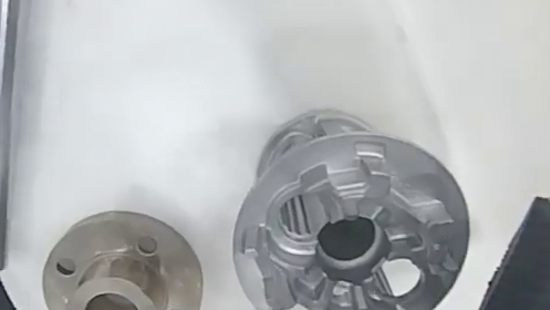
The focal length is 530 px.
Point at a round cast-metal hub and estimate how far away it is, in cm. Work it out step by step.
Position in the image: (120, 279)
Edges: (43, 284), (201, 284)
Size in pixels = 201 - 43 = 158 px
Physical size ~ 5.5 cm
Depth = focal length * physical size / size in pixels = 530 * 5.5 / 158 = 18.4 cm
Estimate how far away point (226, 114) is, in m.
0.18
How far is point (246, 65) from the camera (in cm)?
17.3
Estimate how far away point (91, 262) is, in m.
0.18
